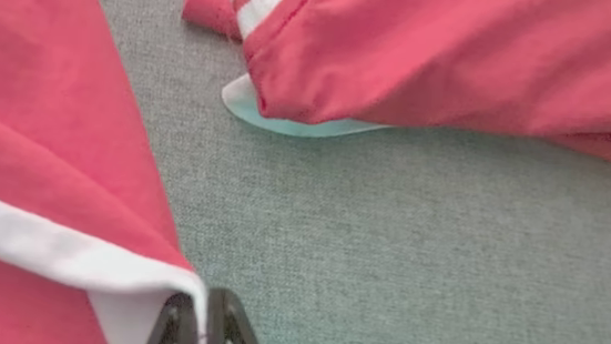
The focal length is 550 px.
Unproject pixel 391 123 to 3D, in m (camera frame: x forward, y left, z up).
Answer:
(0.182, -0.026, 0.015)

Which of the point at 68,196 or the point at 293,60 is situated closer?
the point at 68,196

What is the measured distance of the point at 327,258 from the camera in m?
0.168

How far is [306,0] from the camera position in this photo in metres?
0.176

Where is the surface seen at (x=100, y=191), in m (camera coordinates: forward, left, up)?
(0.123, 0.048, -0.004)

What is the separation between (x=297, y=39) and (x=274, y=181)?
44mm

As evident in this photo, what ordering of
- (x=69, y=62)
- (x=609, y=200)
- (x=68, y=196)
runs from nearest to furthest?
(x=68, y=196), (x=69, y=62), (x=609, y=200)

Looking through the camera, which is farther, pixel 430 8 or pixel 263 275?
pixel 430 8

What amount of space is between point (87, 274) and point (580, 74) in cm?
17.9

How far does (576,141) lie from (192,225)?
0.146m

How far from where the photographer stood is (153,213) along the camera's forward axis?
133mm

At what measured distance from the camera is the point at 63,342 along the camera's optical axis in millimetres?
114

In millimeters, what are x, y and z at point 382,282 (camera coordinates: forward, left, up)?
(170, -22, -33)

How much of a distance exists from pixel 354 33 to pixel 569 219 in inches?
3.91

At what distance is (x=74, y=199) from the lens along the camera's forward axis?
0.119 meters

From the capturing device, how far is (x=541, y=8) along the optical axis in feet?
0.692

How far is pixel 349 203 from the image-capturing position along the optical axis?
0.182m

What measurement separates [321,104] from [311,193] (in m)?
0.030

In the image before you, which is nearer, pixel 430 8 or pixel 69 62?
pixel 69 62

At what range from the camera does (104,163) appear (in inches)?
5.36

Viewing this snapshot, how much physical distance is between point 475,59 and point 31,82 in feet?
0.446

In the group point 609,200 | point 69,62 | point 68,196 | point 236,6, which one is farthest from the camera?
point 609,200

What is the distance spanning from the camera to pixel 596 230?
20.9cm
